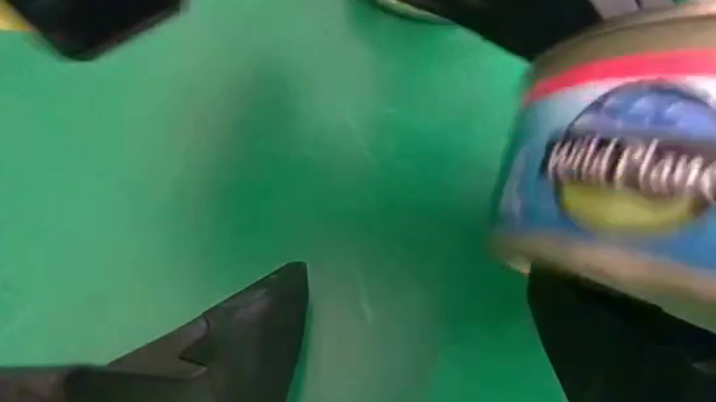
(1) Which lies at a shorter distance from the camera: point (380, 189) or point (560, 92)?
Solution: point (560, 92)
(2) How far off is point (424, 38) from whoever took this picture in cm?
Solution: around 18.4 centimeters
(3) how far point (167, 265) from point (593, 253)
Answer in cm.
Solution: around 10.9 centimeters
(4) How distant is point (380, 189) from point (560, 92) in cm?
Solution: around 7.2 centimeters
(5) ok so point (593, 253) and point (167, 265), which one is further away from the camera in this shot
Solution: point (167, 265)
(6) Not the pixel distance, the real one: how far is point (288, 66) from point (424, 38) in cm?
Solution: around 6.1 centimeters
(7) Are the camera and point (288, 66) separated by more than 27 centimeters? True or false?
Solution: false
